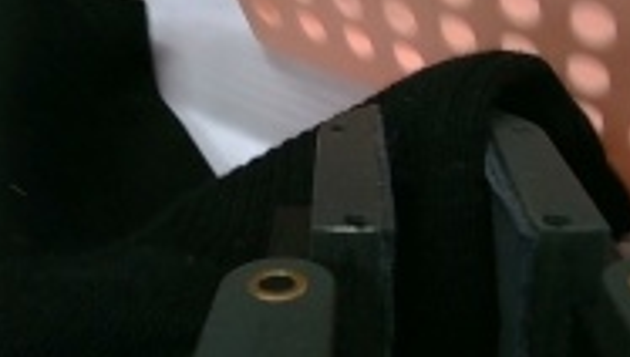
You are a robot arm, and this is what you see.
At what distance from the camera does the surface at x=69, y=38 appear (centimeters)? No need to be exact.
I'd say 19 cm.
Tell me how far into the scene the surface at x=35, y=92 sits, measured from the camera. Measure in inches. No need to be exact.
Close to 7 in.
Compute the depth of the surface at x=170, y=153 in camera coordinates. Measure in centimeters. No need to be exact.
20 cm or so.
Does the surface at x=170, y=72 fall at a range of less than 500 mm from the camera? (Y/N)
Y
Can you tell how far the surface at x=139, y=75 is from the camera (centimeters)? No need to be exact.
It's roughly 21 cm from the lens.
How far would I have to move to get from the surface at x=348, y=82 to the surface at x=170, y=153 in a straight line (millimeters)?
53 mm or so.
